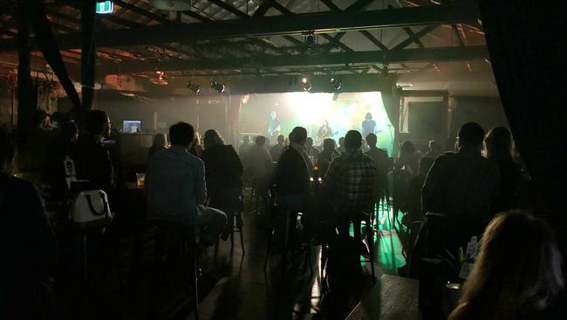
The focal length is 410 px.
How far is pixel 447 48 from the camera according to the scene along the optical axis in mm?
8484

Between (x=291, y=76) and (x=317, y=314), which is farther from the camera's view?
(x=291, y=76)

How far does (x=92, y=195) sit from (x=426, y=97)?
925 cm

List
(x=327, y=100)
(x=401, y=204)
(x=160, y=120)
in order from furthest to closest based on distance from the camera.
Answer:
(x=327, y=100), (x=160, y=120), (x=401, y=204)

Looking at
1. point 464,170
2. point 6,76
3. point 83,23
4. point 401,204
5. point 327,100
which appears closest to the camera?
point 464,170

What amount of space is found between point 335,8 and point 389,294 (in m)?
4.47

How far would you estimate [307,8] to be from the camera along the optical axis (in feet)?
36.6

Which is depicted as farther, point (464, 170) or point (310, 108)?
point (310, 108)

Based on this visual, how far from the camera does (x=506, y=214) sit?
4.13 feet

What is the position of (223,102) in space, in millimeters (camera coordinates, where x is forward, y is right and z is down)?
(16625, -2408, -2303)

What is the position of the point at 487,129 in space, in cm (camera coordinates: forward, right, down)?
(1063, 525, -78)

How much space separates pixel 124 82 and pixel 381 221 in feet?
33.6

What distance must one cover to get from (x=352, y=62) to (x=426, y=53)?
61.1 inches

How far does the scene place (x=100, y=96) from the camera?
44.1ft

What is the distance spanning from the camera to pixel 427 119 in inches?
405

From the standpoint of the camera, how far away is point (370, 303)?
2.01 meters

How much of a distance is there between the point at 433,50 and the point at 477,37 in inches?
44.4

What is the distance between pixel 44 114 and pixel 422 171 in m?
5.23

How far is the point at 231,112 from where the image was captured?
16.4 m

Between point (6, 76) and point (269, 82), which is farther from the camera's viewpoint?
point (269, 82)

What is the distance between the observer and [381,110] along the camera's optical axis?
750 inches

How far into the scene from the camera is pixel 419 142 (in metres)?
10.3

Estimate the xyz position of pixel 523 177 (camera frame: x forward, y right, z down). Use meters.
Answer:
(3.16, 1.84, 0.14)
